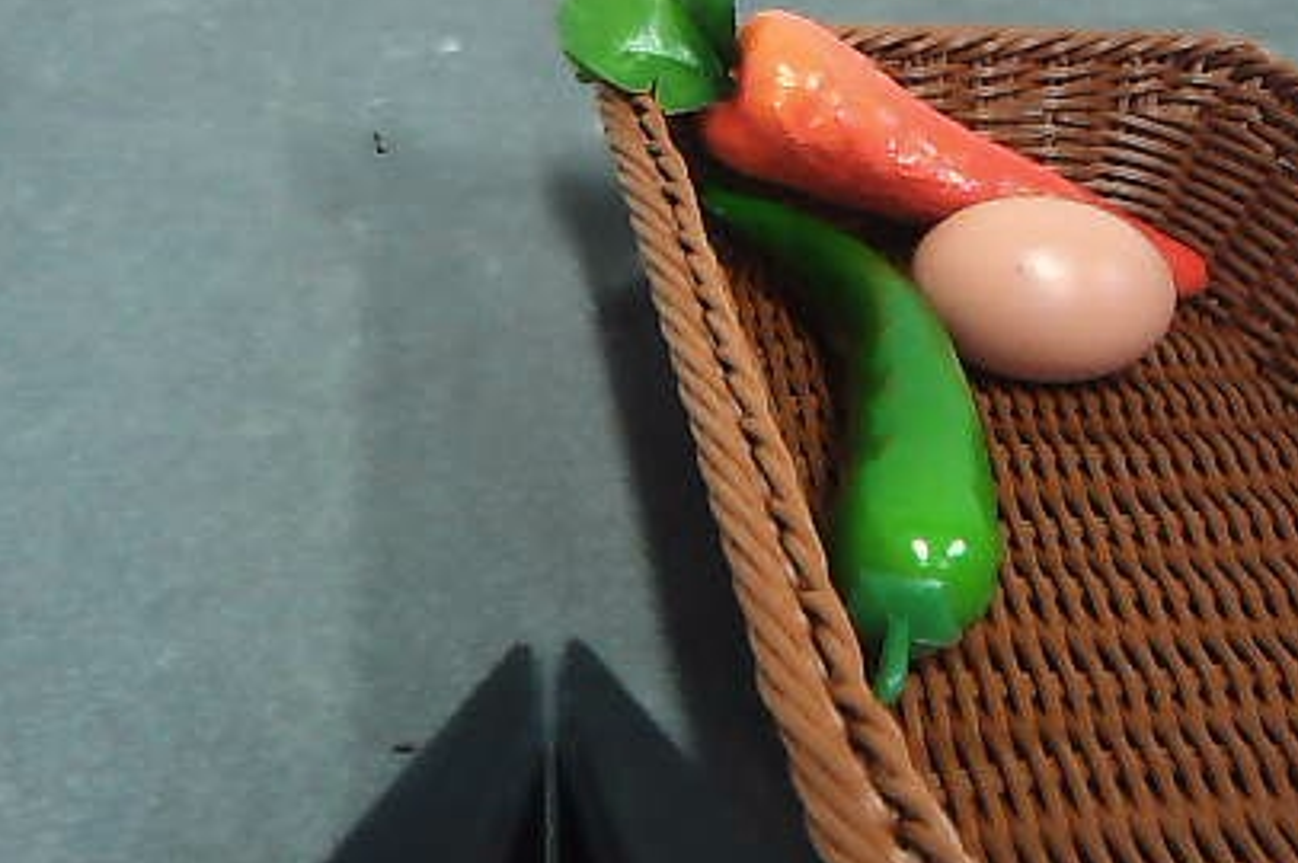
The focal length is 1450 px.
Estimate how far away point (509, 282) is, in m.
0.402
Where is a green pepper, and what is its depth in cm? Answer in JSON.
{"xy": [915, 538], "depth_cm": 25.9}
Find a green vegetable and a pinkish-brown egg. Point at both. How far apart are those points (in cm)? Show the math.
Green vegetable: at (637, 30), depth ~ 35.5 cm
Pinkish-brown egg: at (1050, 286), depth ~ 33.0 cm
Gap in the image plane ~ 11.2 cm
Depth gap = 35.5 - 33.0 = 2.5 cm
Total distance = sqrt(gap in the image plane**2 + depth gap**2) = sqrt(11.2**2 + 2.5**2) = 11.5 cm
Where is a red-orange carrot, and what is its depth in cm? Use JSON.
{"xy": [816, 116], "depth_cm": 35.6}
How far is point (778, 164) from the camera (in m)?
0.365
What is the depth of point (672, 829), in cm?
8.9
